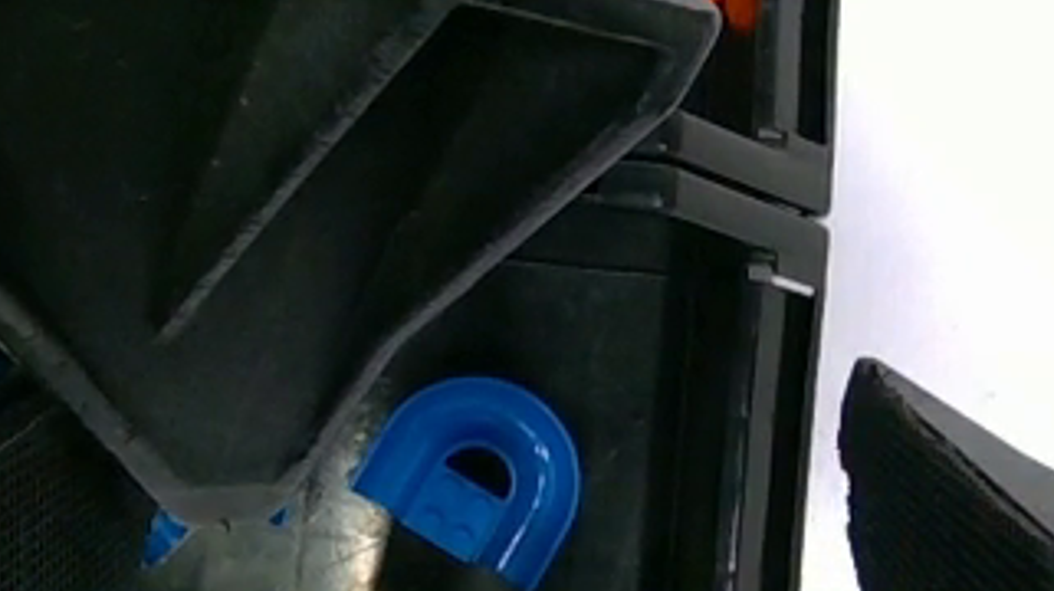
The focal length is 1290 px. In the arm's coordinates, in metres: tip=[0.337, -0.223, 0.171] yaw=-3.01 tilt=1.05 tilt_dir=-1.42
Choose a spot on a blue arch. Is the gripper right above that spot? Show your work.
Blue arch: at (471, 484)
Where the gripper would land: (544, 413)
Gap right in the image ~ -0.016 m
Gap up in the image ~ -0.016 m
Image right, in the arm's axes = (cos(yaw), sin(yaw)) = (cos(-3.01), sin(-3.01)) = (-0.991, -0.131)
Image up, in the arm's axes = (-sin(yaw), cos(yaw)) = (0.131, -0.991)
Move = gap right * image right + gap up * image up = -0.016 * (-0.991, -0.131) + (-0.016) * (0.131, -0.991) = (0.014, 0.018) m
Target = tip + move = (0.337, -0.223) + (0.014, 0.018) = (0.351, -0.205) m
Distance to move = sqrt(0.014**2 + 0.018**2) = 0.023 m
Lined up (within 0.02 m)? 0.023 >= 0.02, so no
